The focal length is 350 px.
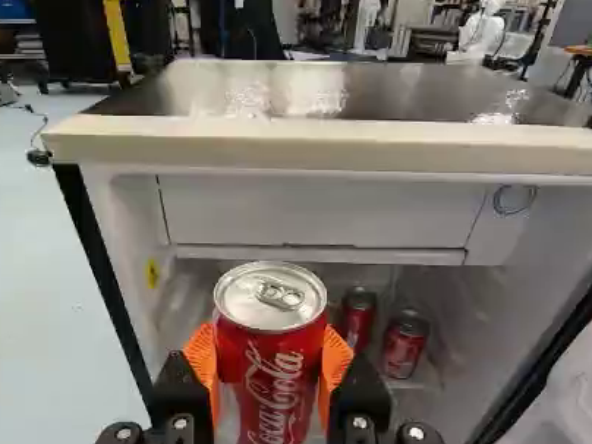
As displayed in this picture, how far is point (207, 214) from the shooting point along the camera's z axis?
35.6 cm

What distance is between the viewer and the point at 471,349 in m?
0.461

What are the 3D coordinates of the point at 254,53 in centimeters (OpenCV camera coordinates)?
(-59.3, -231.5, 534.6)

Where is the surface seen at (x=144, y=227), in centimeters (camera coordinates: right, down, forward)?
(-14.5, 0.6, 33.1)

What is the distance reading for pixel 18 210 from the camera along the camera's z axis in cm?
174.7

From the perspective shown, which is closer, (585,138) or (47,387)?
(585,138)

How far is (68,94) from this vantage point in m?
4.051

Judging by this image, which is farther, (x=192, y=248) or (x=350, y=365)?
(x=192, y=248)

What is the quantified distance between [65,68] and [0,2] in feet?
4.258

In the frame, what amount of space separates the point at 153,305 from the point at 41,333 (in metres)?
1.009

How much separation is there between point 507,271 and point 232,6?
262.62 inches

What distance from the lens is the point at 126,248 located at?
29.6 cm

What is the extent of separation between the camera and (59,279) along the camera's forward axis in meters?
1.285

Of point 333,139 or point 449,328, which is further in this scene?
point 449,328

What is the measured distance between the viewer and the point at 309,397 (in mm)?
169

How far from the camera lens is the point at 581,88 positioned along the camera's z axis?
3013mm

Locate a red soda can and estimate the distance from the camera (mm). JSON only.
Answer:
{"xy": [271, 375], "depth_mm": 155}

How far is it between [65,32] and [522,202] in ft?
14.797

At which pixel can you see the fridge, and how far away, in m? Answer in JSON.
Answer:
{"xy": [311, 91], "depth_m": 0.386}
